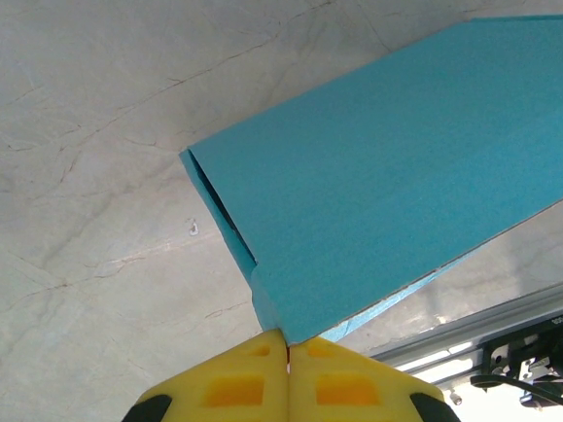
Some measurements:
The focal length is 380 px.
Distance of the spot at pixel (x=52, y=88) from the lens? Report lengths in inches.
7.9
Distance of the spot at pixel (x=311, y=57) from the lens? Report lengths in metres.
0.227
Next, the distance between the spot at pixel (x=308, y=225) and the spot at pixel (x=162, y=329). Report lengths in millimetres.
202
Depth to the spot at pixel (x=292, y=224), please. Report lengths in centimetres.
11.9
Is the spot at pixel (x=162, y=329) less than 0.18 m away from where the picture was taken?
No
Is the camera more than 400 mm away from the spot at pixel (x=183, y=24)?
No
